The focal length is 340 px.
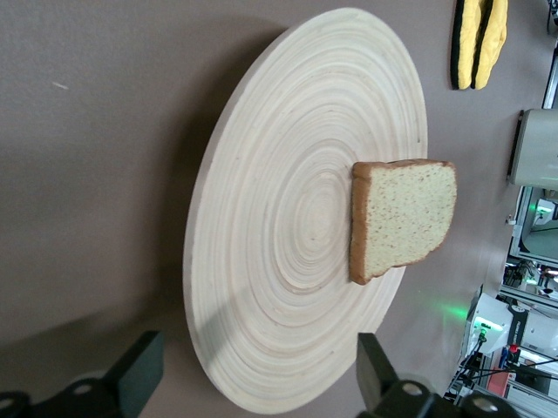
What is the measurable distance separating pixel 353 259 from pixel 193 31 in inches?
9.21

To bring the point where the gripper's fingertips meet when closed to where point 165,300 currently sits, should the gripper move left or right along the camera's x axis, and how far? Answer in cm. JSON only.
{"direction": "left", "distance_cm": 5.7}

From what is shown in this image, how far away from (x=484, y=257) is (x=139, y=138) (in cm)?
119.9

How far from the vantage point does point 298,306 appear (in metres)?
0.278

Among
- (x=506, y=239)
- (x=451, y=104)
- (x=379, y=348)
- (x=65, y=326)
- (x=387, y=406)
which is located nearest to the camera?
(x=387, y=406)

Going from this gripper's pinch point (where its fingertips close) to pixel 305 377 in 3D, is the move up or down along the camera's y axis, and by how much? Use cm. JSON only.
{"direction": "down", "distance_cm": 7.4}

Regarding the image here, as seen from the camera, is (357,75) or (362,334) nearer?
(362,334)

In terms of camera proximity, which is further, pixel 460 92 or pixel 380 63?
pixel 460 92

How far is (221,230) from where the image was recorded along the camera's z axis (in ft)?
0.596

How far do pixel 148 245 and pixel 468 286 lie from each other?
102.2 centimetres

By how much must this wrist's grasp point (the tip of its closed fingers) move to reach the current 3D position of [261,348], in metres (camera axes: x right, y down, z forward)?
(-0.003, 0.033, 0.071)

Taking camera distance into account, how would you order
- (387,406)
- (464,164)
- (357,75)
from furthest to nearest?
1. (464,164)
2. (357,75)
3. (387,406)

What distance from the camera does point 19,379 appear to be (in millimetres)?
144

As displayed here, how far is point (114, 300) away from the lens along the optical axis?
0.558 ft

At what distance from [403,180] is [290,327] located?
0.170 meters

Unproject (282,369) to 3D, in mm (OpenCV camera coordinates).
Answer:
(0, 119, 256)

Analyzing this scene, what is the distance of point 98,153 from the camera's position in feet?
0.495

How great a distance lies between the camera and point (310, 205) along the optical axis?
0.270 meters

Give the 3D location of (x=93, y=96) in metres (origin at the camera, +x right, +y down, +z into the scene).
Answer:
(-0.081, -0.050, 0.144)

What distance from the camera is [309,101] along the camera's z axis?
0.228m

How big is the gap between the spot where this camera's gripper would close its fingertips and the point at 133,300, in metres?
0.071

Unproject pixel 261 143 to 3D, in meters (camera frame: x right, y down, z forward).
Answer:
(-0.011, -0.041, 0.197)

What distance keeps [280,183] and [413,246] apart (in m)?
0.190

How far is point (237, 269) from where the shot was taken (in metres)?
0.207

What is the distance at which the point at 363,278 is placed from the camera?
1.058 feet

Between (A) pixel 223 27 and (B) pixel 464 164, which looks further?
(B) pixel 464 164
